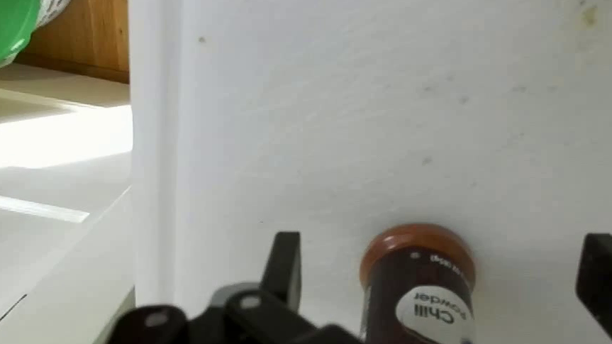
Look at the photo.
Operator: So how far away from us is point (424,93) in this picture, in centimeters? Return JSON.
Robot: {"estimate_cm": 19.2}
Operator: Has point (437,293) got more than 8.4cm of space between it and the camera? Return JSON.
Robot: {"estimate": true}
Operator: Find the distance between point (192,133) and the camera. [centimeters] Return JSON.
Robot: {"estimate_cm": 22.1}
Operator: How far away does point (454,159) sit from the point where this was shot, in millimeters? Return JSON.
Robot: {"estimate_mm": 203}
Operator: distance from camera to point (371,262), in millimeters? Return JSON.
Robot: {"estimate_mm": 217}
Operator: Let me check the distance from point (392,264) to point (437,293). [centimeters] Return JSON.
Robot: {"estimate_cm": 2.5}
